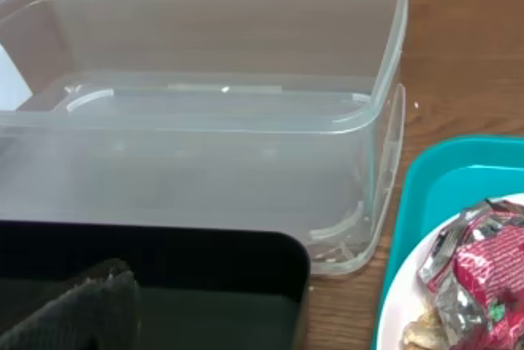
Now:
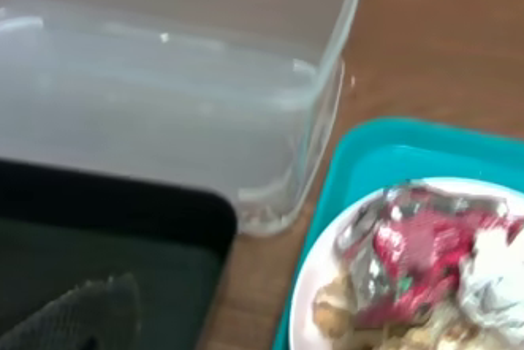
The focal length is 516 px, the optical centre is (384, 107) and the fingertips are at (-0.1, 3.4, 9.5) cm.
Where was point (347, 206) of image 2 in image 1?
[425, 235]
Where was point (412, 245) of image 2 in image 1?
[499, 268]
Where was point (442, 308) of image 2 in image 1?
out of view
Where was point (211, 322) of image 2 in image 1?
out of view
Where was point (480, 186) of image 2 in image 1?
out of view
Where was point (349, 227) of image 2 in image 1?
[429, 256]
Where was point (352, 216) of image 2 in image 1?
[431, 244]
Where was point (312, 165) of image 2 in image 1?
[383, 196]
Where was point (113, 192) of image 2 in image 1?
[183, 246]
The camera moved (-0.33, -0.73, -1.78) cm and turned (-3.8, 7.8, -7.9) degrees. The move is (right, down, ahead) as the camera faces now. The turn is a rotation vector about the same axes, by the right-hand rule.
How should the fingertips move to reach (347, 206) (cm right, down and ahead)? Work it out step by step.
Match in image 1: (425, 235)
Lens distortion: small
With the camera's turn undone = (425, 235) rotated by (3.8, -7.8, 7.9) degrees = (339, 199)
Shift in x = 339 - 347 = -8 px, too small to triangulate
Depth ≈ 32.5 cm
Right of the camera = (x - centre x) × depth / focal length = (347 - 384) × 32.5 / 516 = -2.3 cm
Down from the camera = (y - centre y) × depth / focal length = (206 - 107) × 32.5 / 516 = 6.2 cm
Offset = (right, down, depth) - fingertips = (-2.3, 6.2, 32.5) - (-0.1, 3.4, 9.5) = (-2.2, 2.8, 23.0) cm
Would the fingertips close on that exact spot? no
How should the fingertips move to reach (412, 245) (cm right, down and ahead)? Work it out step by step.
Match in image 1: (499, 268)
Lens distortion: small
With the camera's turn undone = (499, 268) rotated by (3.8, -7.8, 7.9) degrees = (406, 238)
Shift in y = 238 - 245 = -7 px, too small to triangulate
Depth ≈ 22.4 cm
Right of the camera = (x - centre x) × depth / focal length = (412 - 384) × 22.4 / 516 = 1.2 cm
Down from the camera = (y - centre y) × depth / focal length = (245 - 107) × 22.4 / 516 = 6.0 cm
Offset = (right, down, depth) - fingertips = (1.2, 6.0, 22.4) - (-0.1, 3.4, 9.5) = (1.3, 2.6, 12.9) cm
Would the fingertips close on that exact spot? no
